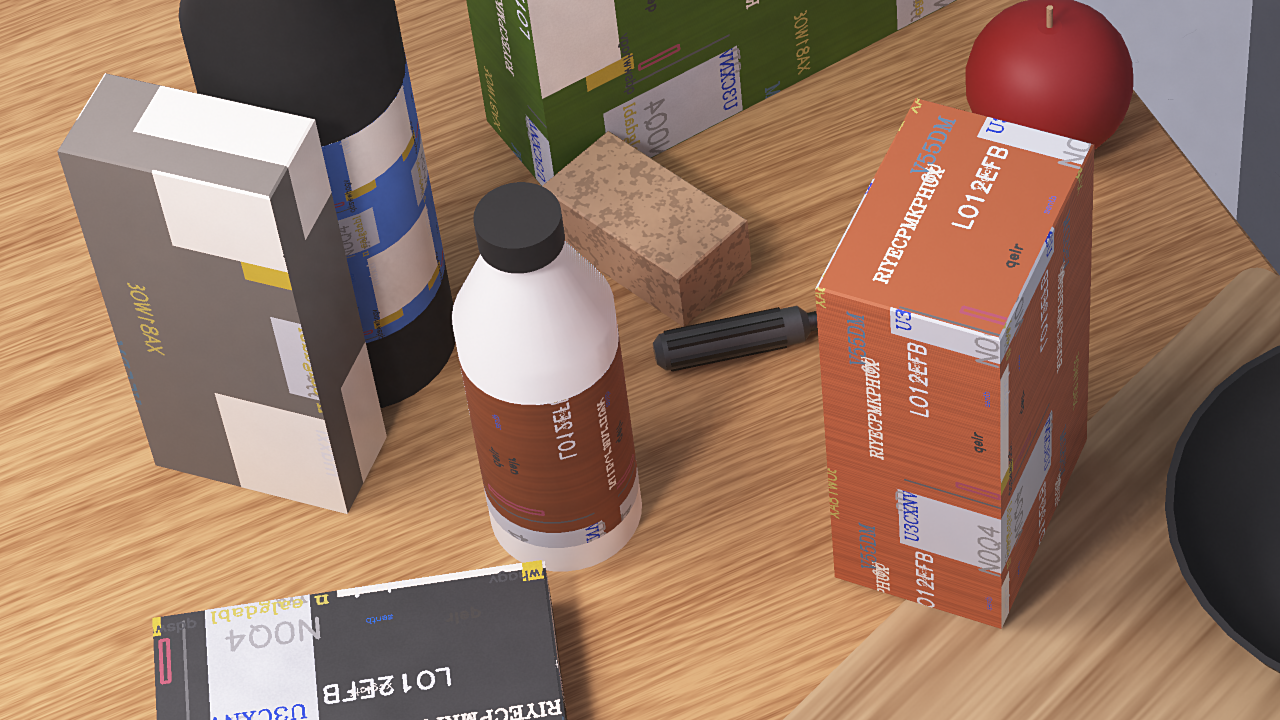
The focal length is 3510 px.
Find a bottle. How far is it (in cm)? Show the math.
Pixel: (545, 387)
Edge pixels: (465, 388), (622, 365)
Size in pixels = sqrt((622 - 465)**2 + (388 - 365)**2) = 159 px
Physical size ~ 5.6 cm
Depth = focal length * physical size / size in pixels = 3510 * 5.6 / 159 = 123.6 cm
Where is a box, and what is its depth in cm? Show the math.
Pixel: (650, 228)
Edge pixels: (561, 170), (731, 284)
Size in pixels = sqrt((731 - 561)**2 + (284 - 170)**2) = 205 px
Physical size ~ 8.1 cm
Depth = focal length * physical size / size in pixels = 3510 * 8.1 / 205 = 138.7 cm
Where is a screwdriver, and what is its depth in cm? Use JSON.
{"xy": [733, 337], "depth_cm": 134.8}
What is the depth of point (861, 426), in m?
1.208
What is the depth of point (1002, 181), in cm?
118.2
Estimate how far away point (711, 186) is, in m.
1.416
